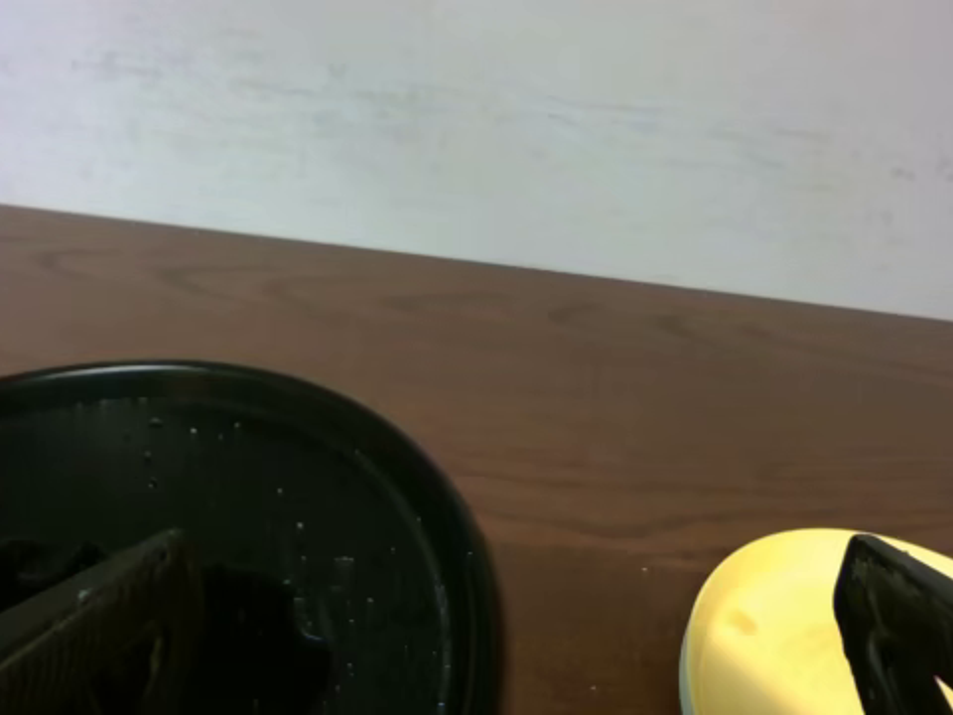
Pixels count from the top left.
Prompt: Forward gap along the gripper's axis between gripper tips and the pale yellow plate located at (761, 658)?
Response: Something like 0.124 m.

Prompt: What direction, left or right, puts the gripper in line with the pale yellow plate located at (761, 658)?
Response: Easy: right.

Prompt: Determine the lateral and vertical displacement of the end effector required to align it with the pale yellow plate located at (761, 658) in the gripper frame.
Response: Go 0.106 m right and 0.160 m down.

